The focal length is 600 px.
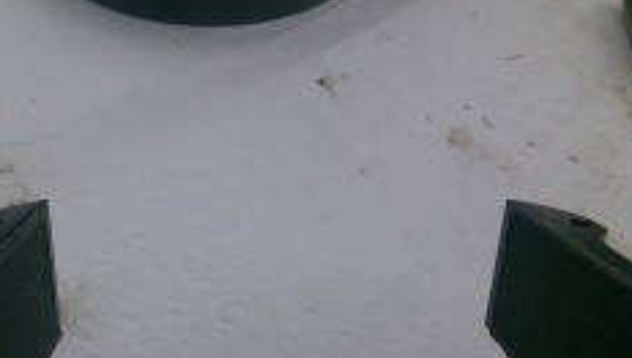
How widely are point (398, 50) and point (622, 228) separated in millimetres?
103

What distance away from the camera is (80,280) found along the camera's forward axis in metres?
0.152

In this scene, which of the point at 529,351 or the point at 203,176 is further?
the point at 203,176

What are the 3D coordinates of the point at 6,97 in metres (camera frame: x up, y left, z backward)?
(0.029, 0.107, -0.194)

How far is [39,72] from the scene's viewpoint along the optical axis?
205 millimetres

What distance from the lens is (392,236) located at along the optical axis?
0.182 meters

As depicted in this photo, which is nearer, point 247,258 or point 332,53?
point 247,258

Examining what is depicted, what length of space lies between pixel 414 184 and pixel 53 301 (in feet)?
0.419

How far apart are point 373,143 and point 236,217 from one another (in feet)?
0.190

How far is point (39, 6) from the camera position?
23.1 centimetres

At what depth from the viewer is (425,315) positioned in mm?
165

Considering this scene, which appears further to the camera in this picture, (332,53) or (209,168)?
(332,53)

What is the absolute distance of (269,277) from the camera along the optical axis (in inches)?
6.46

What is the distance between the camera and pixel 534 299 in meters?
0.100

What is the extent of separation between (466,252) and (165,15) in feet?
0.470

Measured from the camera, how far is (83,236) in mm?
161

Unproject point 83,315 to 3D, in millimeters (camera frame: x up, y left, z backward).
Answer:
(-35, 60, -145)

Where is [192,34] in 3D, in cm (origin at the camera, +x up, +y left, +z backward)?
(5.7, 4.9, -23.4)

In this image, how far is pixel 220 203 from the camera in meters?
0.178

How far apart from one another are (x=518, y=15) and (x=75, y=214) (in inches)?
8.25

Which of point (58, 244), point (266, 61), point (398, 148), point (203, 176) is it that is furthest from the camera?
point (266, 61)

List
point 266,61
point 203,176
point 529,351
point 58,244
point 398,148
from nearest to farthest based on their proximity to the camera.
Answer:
point 529,351, point 58,244, point 203,176, point 398,148, point 266,61

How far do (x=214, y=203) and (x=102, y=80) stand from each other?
6.9 cm
